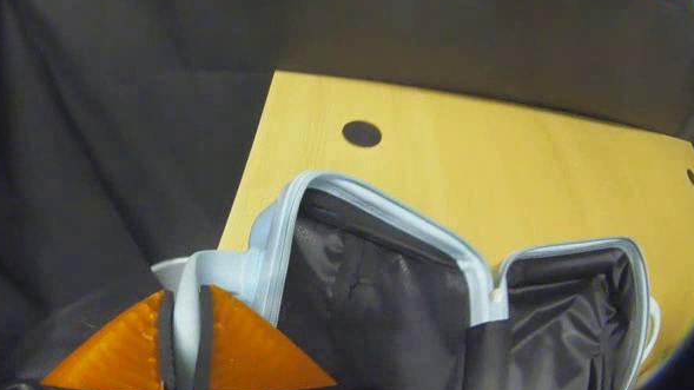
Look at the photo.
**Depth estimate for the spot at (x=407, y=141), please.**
530 millimetres.

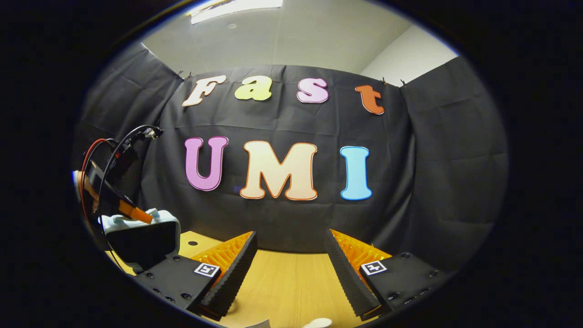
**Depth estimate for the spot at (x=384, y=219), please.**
713 millimetres.

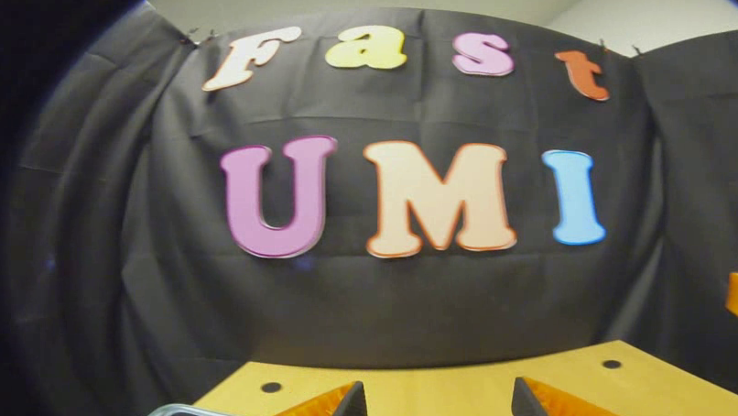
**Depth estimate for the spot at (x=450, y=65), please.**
677 millimetres.

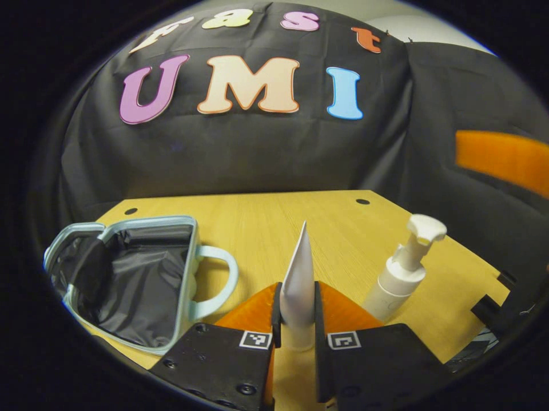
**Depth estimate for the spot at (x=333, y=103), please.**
560 millimetres.

